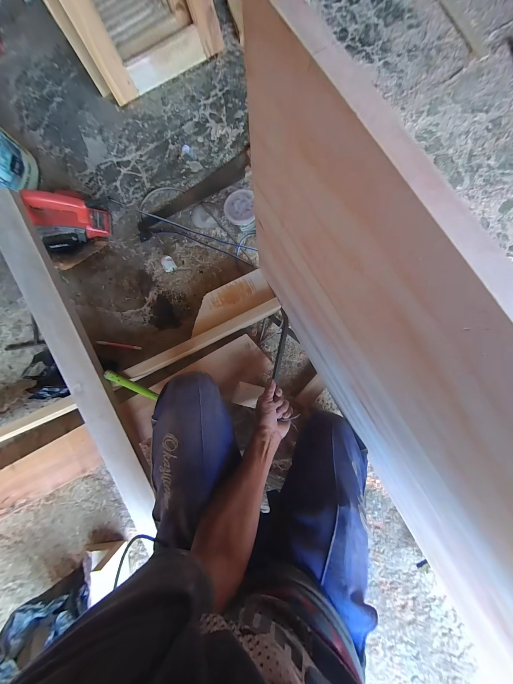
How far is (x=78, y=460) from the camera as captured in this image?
617 mm

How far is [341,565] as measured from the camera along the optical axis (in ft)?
1.26

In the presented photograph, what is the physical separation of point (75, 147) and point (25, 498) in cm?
108.0

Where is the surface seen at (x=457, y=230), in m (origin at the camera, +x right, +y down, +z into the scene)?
(0.114, -0.063, 0.132)

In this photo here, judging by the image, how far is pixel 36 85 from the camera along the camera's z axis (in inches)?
31.87

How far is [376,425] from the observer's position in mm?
406

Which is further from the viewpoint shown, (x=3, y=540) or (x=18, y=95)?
(x=18, y=95)

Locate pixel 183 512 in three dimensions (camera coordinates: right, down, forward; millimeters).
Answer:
(-120, 278, 379)

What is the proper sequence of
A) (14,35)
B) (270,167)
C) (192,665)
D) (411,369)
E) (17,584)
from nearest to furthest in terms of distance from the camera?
(192,665) < (411,369) < (270,167) < (17,584) < (14,35)

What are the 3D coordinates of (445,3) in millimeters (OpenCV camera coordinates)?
(592, -1062, 728)

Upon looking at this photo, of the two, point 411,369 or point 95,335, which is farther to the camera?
point 95,335

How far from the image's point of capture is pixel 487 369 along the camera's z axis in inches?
5.97

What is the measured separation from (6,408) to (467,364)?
1.07 metres

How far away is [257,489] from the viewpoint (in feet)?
1.38

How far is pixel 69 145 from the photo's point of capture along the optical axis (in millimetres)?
779

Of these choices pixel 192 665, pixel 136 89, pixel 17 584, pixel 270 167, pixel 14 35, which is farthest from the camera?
pixel 14 35

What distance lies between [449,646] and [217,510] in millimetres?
773

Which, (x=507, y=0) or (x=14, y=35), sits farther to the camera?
(x=14, y=35)

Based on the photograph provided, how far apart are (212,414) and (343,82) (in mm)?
455

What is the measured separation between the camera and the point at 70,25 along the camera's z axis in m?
0.64

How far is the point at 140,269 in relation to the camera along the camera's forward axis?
71.6cm

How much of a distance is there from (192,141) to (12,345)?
0.86m

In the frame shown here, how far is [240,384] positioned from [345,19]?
122.0cm
